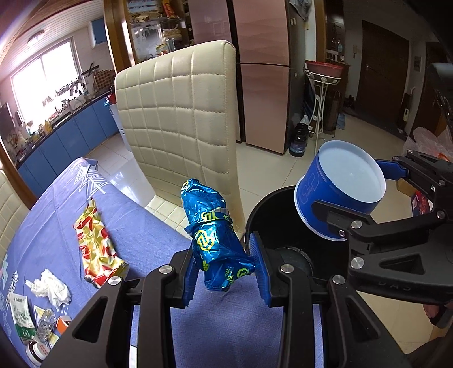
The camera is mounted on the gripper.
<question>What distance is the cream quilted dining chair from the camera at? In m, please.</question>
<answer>0.340 m</answer>
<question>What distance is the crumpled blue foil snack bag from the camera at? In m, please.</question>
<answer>0.093 m</answer>
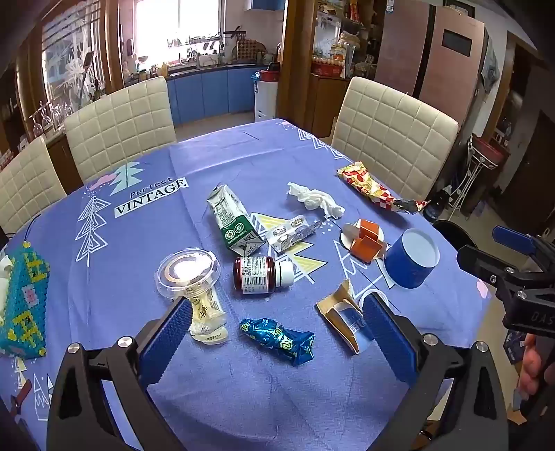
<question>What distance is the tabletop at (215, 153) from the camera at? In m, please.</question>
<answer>0.480 m</answer>
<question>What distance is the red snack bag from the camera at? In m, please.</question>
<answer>0.391 m</answer>
